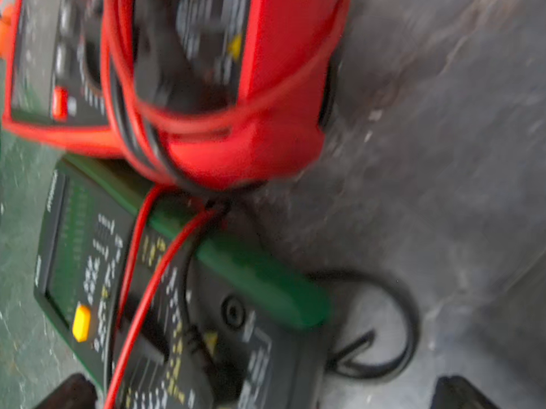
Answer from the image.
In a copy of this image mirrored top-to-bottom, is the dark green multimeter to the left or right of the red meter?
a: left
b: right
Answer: b
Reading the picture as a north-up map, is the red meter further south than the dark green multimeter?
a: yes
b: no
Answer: b
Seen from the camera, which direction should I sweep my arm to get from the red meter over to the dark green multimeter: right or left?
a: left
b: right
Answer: b
